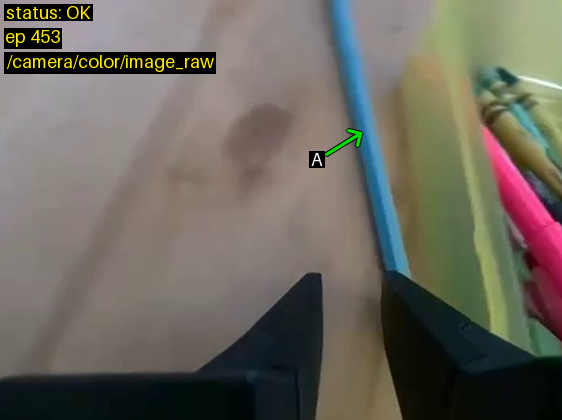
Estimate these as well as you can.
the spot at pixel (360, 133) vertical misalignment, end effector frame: Up: 36 mm
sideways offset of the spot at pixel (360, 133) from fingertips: Right: 7 mm
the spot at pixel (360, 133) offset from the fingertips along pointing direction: 48 mm
